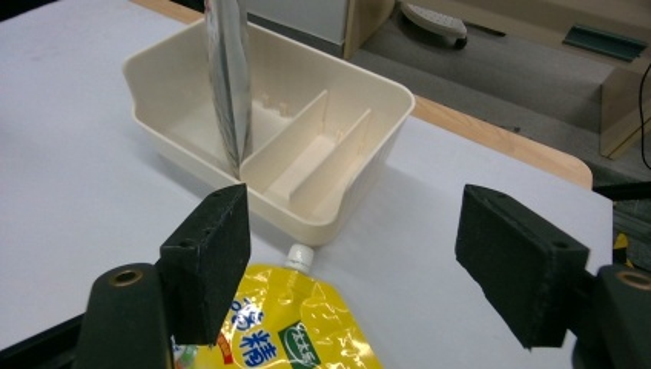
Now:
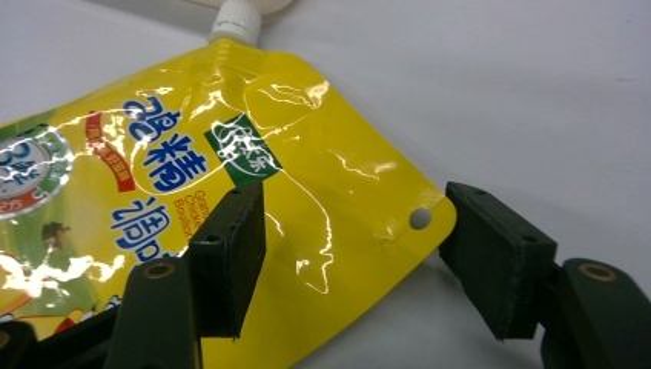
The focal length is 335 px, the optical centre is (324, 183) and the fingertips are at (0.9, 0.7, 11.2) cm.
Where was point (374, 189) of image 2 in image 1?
out of view
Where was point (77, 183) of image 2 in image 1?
[201, 356]
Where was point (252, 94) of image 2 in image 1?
[306, 309]
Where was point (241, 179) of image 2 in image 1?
[296, 365]
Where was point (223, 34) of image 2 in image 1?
[293, 267]
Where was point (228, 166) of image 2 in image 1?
[289, 355]
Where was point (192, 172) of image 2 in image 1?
[268, 357]
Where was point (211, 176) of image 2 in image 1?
[279, 362]
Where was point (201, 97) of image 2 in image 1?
[278, 306]
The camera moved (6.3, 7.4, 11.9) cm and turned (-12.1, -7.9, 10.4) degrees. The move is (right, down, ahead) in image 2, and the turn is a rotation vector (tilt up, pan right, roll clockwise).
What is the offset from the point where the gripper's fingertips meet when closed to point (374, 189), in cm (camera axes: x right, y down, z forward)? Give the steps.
In image 1: out of view, so can't triangulate
Depth ≈ 10.9 cm
Right of the camera = (x - centre x) * depth / focal length = (374 - 324) * 10.9 / 335 = 1.6 cm
Down from the camera = (y - centre y) * depth / focal length = (189 - 183) * 10.9 / 335 = 0.2 cm
From the fingertips = (right, down, depth) - fingertips = (1.6, 0.2, 10.9) - (0.9, 0.7, 11.2) = (0.7, -0.5, -0.3) cm
If I closed now, would that point be between the fingertips? yes
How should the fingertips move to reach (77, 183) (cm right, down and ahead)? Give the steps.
In image 1: (201, 356)
Lens distortion: small
Without the rotation = (201, 356) rotated by (12.1, 7.9, -10.4) degrees = (282, 283)
Parallax in x = 282 - 77 = 205 px
Pixels from centre = 282 - 324 = -42 px
Depth = (focal length * move right - pixels from centre * move ahead) / parallax = (335 * 6.3 - (-42) * 11.9) / 205 = (2110.5 - (-499.8)) / 205 = 2610.3 / 205 = 12.7 cm
Right of the camera = (x - centre x) * depth / focal length = (77 - 324) * 12.7 / 335 = -9.4 cm
Down from the camera = (y - centre y) * depth / focal length = (183 - 183) * 12.7 / 335 = 0.0 cm
From the fingertips = (right, down, depth) - fingertips = (-9.4, 0.0, 12.7) - (0.9, 0.7, 11.2) = (-10.3, -0.7, 1.5) cm
If I closed now, would that point be between the fingertips? no
